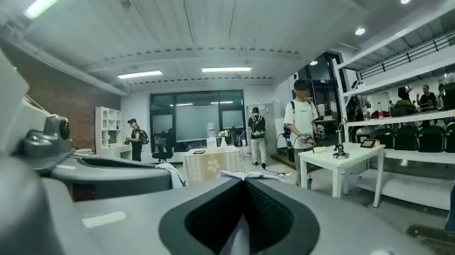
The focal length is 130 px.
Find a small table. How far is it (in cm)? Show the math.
Position in the image: (212, 163)
Endpoints: (186, 171), (240, 154)
Size in the image = √((240 - 186)² + (171 - 154)²) = 57 px
Physical size ≈ 77.8 cm
Distance = focal length × physical size / size in the image = 130 × 77.8 / 57 = 177.4 cm
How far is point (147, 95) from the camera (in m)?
4.207
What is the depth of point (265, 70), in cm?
416.0
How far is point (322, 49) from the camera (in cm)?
244.5
